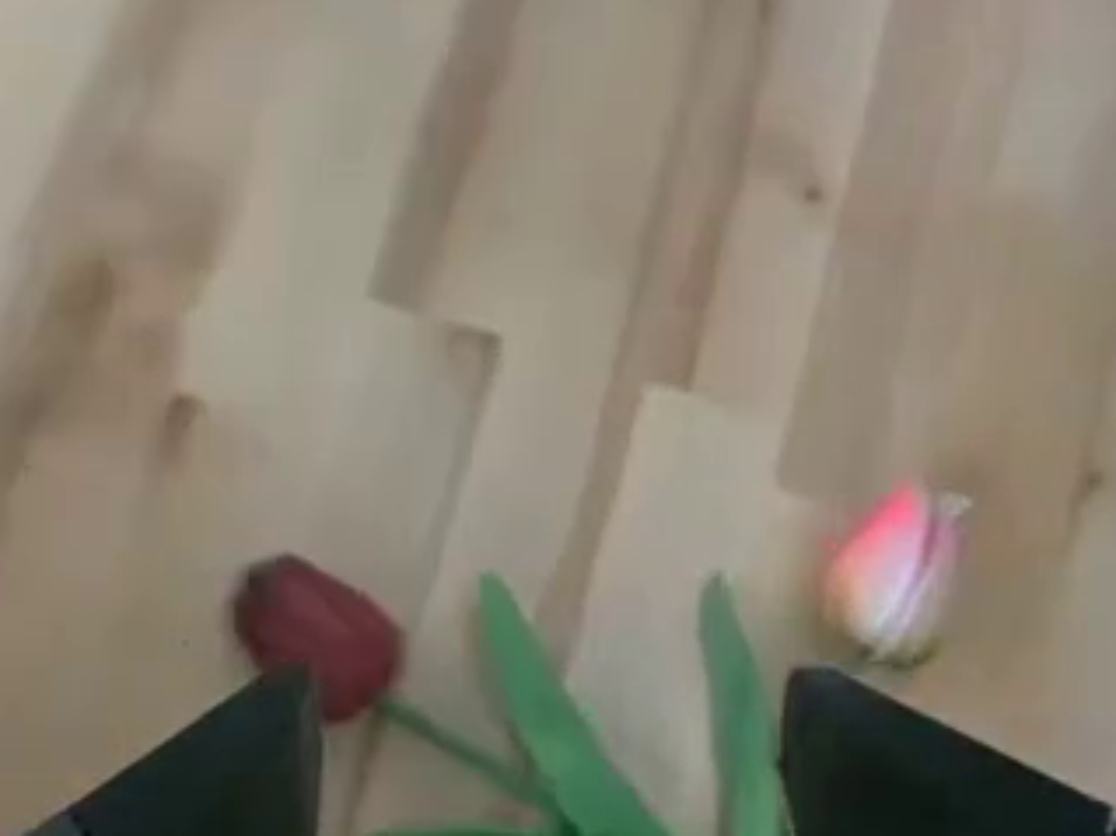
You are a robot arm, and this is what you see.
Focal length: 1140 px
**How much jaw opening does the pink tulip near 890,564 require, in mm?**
30

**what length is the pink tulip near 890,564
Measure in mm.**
49

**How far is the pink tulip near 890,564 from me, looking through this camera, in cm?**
29.7

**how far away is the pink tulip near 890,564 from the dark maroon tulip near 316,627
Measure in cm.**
15.1

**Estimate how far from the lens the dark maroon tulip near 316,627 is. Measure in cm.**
29.2

